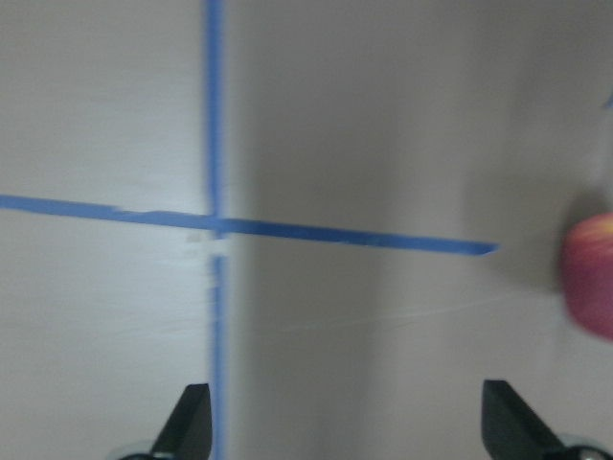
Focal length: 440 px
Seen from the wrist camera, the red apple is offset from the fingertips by 17 centimeters to the right.
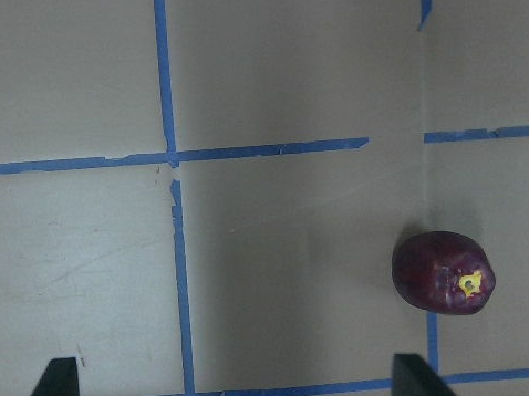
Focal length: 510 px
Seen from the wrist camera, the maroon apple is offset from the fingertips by 20 centimeters to the right.
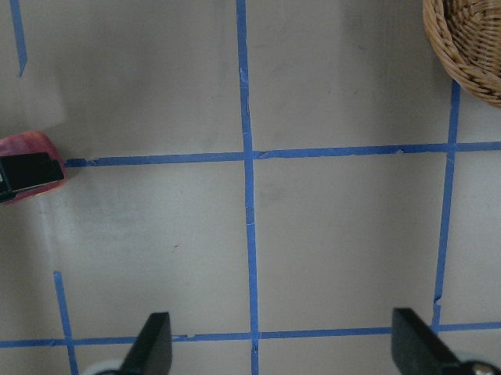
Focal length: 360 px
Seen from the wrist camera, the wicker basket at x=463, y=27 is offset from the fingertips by 21 centimeters to the right.
